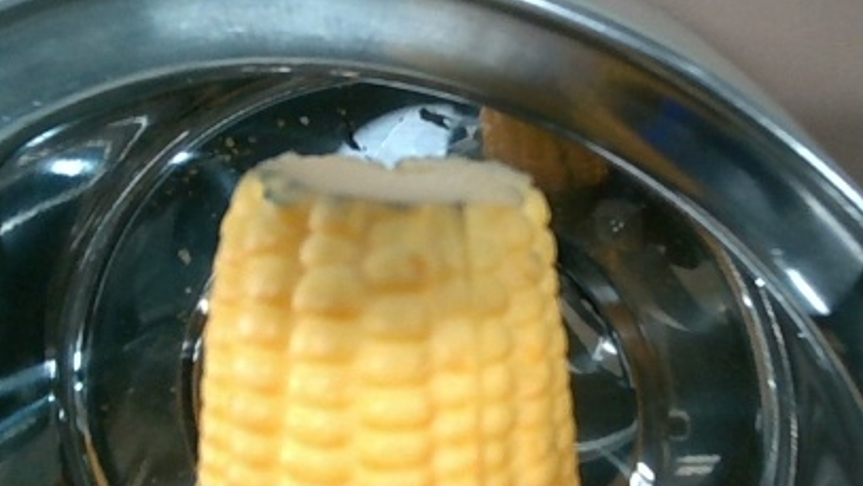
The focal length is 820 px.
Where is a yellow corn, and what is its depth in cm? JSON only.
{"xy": [376, 431], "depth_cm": 9.8}
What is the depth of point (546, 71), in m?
0.12
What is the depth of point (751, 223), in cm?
12.4
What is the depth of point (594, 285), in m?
0.18
